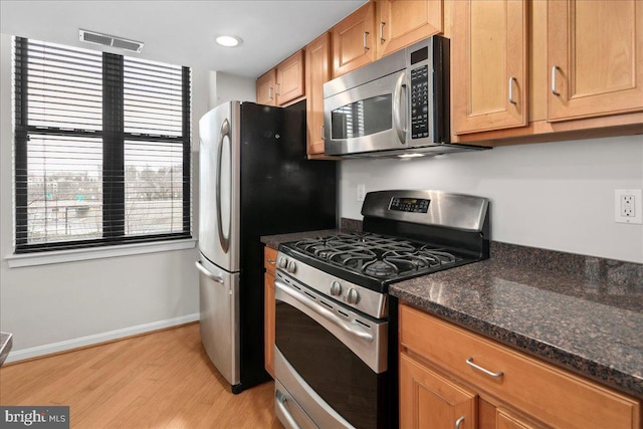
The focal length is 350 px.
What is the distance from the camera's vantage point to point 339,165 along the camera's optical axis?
8.45 ft

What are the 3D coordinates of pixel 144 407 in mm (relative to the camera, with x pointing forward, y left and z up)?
(2010, 1027, -1117)

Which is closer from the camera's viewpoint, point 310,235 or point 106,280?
point 310,235

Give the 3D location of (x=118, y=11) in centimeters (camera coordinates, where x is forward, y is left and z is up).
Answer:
(187, 110, 110)

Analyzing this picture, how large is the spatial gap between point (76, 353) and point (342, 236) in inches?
88.8

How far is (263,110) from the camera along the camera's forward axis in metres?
2.16

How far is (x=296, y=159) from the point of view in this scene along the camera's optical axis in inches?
91.7

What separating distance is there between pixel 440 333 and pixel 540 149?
92 centimetres

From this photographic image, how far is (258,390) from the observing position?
2.20 metres

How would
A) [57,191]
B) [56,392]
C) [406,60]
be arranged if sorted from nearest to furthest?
[406,60] < [56,392] < [57,191]

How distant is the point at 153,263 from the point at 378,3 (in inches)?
103

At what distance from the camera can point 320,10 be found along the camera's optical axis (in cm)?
188

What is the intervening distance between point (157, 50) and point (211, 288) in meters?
1.70

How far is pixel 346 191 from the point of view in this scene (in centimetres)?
251

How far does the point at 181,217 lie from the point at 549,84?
289 cm

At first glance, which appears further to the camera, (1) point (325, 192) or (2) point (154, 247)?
(2) point (154, 247)

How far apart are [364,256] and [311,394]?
66 cm

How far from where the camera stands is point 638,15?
925 mm

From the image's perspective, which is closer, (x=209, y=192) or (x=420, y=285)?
(x=420, y=285)

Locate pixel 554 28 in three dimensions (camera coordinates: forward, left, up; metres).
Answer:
(1.08, -0.72, 0.58)

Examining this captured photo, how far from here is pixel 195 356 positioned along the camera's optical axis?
2615mm

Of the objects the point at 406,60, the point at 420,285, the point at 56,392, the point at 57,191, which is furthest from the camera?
the point at 57,191

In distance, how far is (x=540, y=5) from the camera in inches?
43.8
